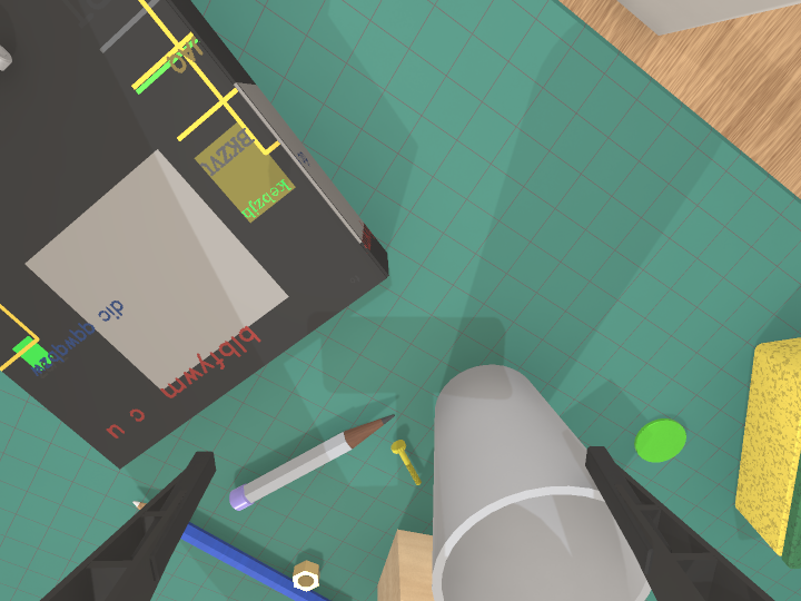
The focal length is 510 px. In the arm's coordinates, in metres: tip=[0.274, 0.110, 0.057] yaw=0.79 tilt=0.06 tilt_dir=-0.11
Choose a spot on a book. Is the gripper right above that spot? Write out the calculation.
Book: at (154, 220)
Going straight down, the gripper lands at: (392, 337)
Offset right in the image ≈ -0.080 m
Offset up in the image ≈ 0.060 m
Image right, in the arm's axes = (cos(yaw), sin(yaw)) = (cos(0.79), sin(0.79)) = (0.704, 0.710)
Image up, in the arm's axes = (-sin(yaw), cos(yaw)) = (-0.710, 0.704)
Move = offset right × image right + offset up × image up = -0.080 × (0.704, 0.710) + 0.060 × (-0.710, 0.704) = (-0.099, -0.015) m
Goal = tip + move = (0.274, 0.110) + (-0.099, -0.015) = (0.175, 0.095) m
Distance to move = √((-0.099)² + (-0.015)²) = 0.100 m
Lined up (within 0.02 m)? 0.100 ≥ 0.02, so no
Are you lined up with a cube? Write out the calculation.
Cube: at (407, 569)
Going straight down, the gripper lands at: (392, 337)
Offset right in the image ≈ 0.006 m
Offset up in the image ≈ -0.111 m
Image right, in the arm's axes = (cos(yaw), sin(yaw)) = (cos(0.79), sin(0.79)) = (0.704, 0.710)
Image up, in the arm's axes = (-sin(yaw), cos(yaw)) = (-0.710, 0.704)
Move = offset right × image right + offset up × image up = 0.006 × (0.704, 0.710) + (-0.111) × (-0.710, 0.704) = (0.083, -0.074) m
Goal = tip + move = (0.274, 0.110) + (0.083, -0.074) = (0.357, 0.036) m
Distance to move = √(0.083² + (-0.074)²) = 0.111 m
Lined up (within 0.02 m)? 0.111 ≥ 0.02, so no
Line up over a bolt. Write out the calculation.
Bolt: at (399, 450)
Going straight down, the gripper lands at: (392, 337)
Offset right in the image ≈ 0.003 m
Offset up in the image ≈ -0.054 m
Image right, in the arm's axes = (cos(yaw), sin(yaw)) = (cos(0.79), sin(0.79)) = (0.704, 0.710)
Image up, in the arm's axes = (-sin(yaw), cos(yaw)) = (-0.710, 0.704)
Move = offset right × image right + offset up × image up = 0.003 × (0.704, 0.710) + (-0.054) × (-0.710, 0.704) = (0.040, -0.036) m
Goal = tip + move = (0.274, 0.110) + (0.040, -0.036) = (0.314, 0.074) m
Distance to move = √(0.040² + (-0.036)²) = 0.054 m
Lined up before the move (within 0.02 m)? 0.054 ≥ 0.02, so no
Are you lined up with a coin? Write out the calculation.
Coin: at (660, 440)
Going straight down, the gripper lands at: (392, 337)
Offset right in the image ≈ 0.131 m
Offset up in the image ≈ -0.058 m
Image right, in the arm's axes = (cos(yaw), sin(yaw)) = (cos(0.79), sin(0.79)) = (0.704, 0.710)
Image up, in the arm's axes = (-sin(yaw), cos(yaw)) = (-0.710, 0.704)
Move = offset right × image right + offset up × image up = 0.131 × (0.704, 0.710) + (-0.058) × (-0.710, 0.704) = (0.133, 0.052) m
Goal = tip + move = (0.274, 0.110) + (0.133, 0.052) = (0.407, 0.162) m
Distance to move = √(0.133² + 0.052²) = 0.143 m
Lined up (within 0.02 m)? 0.143 ≥ 0.02, so no
